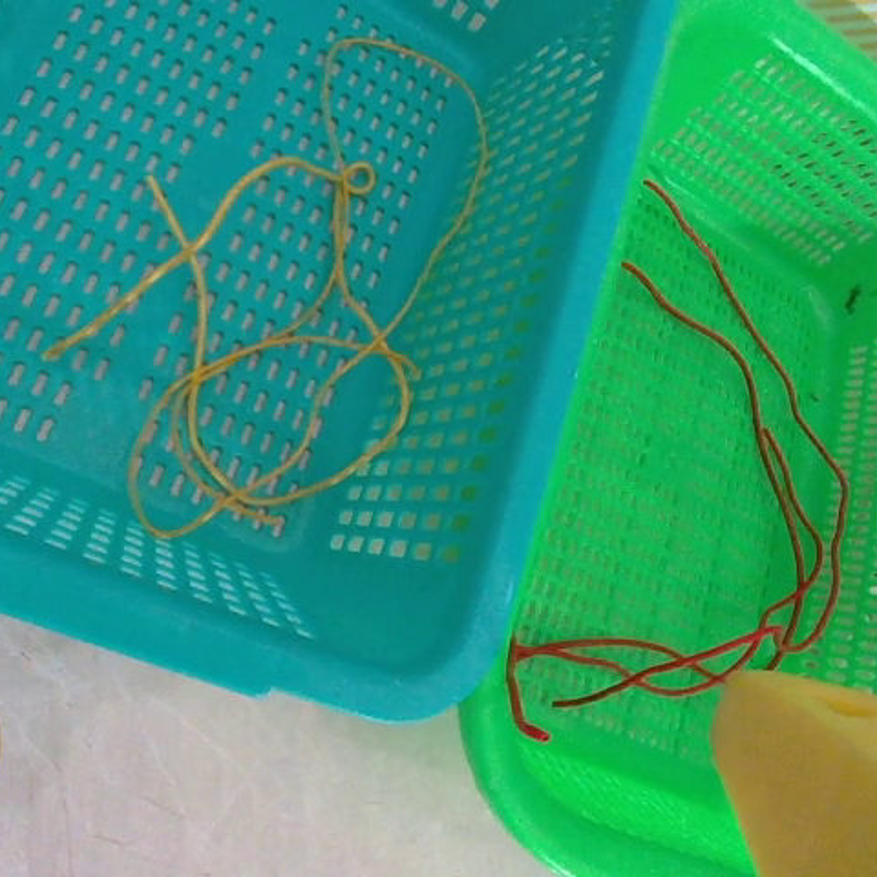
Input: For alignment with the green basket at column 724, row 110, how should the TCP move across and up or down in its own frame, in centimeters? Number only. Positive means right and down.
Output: [18.9, -6.5]
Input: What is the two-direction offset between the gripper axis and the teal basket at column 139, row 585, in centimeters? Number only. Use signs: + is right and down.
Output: [-5.3, 3.9]
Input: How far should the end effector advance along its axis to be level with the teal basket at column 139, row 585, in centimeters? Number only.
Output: 7.8
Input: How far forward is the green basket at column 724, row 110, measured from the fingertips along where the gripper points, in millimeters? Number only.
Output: 324
